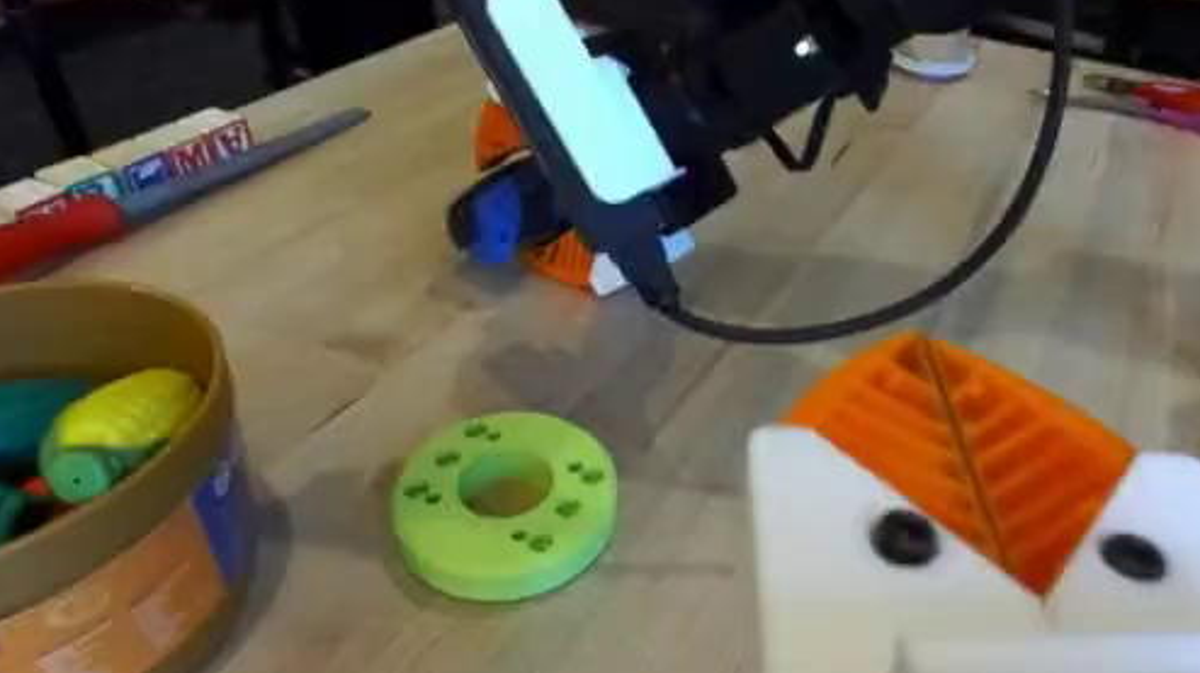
Looking at the lime-green disc, how wide is it? Measure in mm. Leave out the unit.
87
Is the small dark screw @ x=904, y=543 or the lime-green disc the nearer one?
small dark screw
In three-dimensional space, how far apart are the small dark screw @ x=904, y=543 and the lime-green disc @ x=506, y=484? Measure in mm. Leave out the unit.
288
